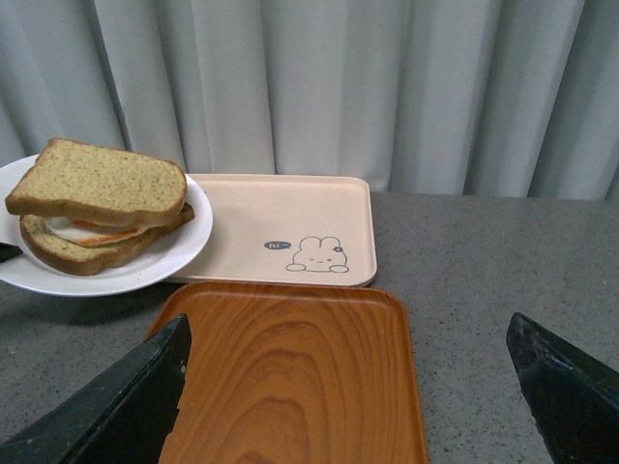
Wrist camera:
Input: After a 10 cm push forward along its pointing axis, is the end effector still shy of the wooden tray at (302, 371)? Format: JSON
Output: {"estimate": true}
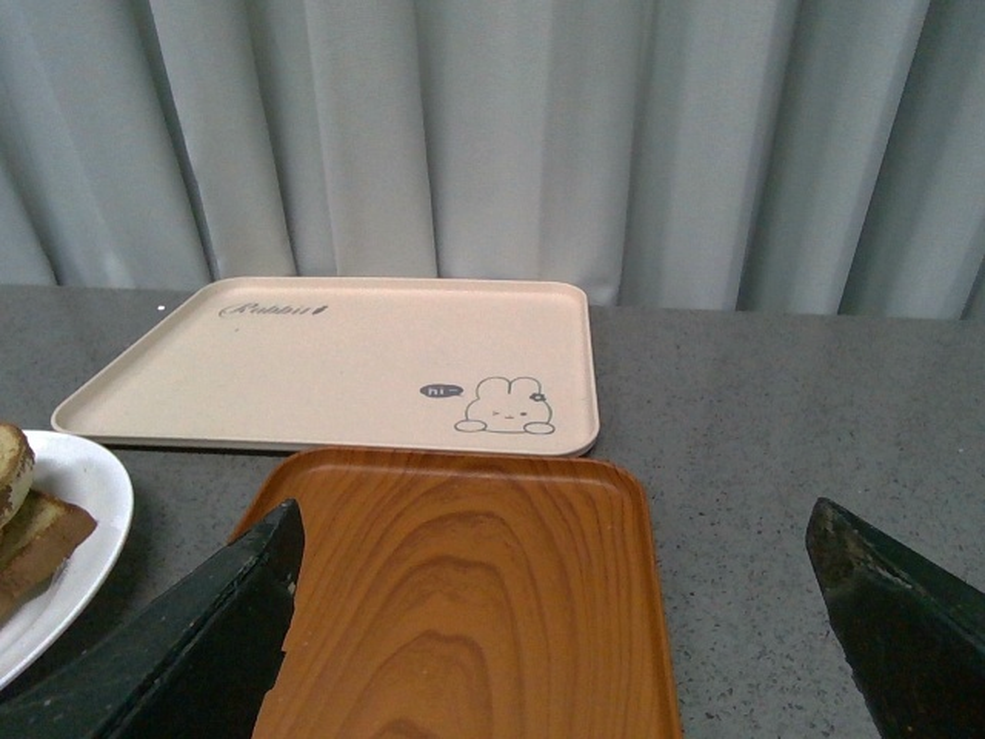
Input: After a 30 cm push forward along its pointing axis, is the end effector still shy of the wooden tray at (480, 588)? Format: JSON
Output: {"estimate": false}
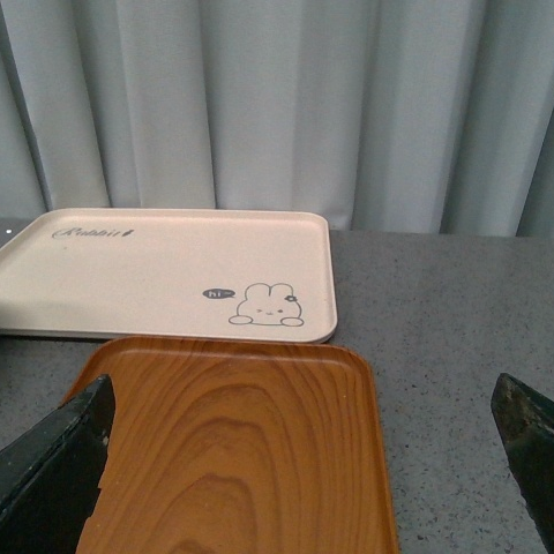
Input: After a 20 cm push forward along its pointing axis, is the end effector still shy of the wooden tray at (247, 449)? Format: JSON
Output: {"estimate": false}
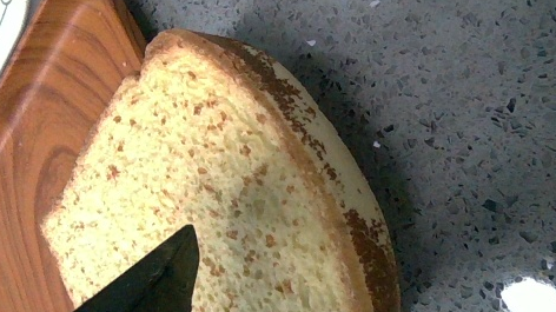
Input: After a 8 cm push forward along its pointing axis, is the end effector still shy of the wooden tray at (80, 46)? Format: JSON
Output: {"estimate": true}
